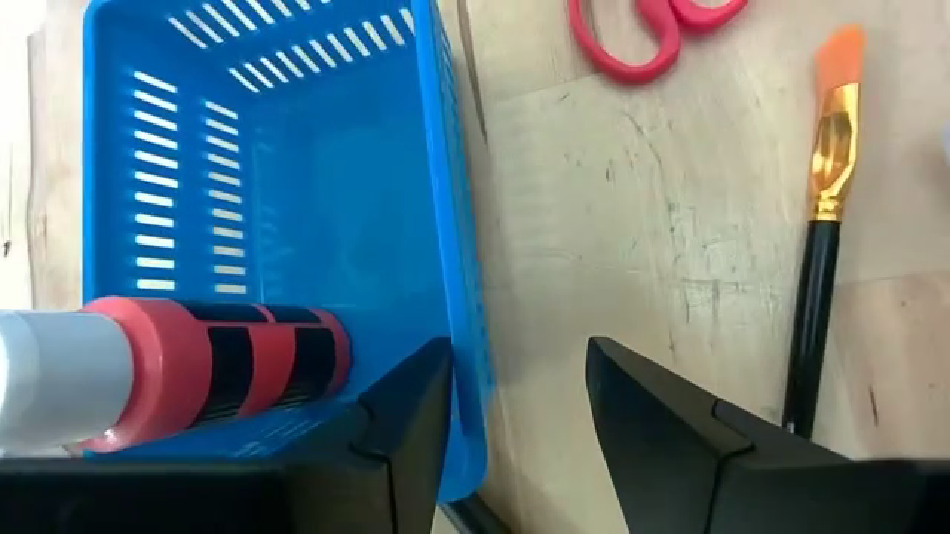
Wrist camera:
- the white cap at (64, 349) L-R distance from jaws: Left 8 centimeters.
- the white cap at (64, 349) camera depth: 9 centimeters.
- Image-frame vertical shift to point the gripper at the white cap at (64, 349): Up.
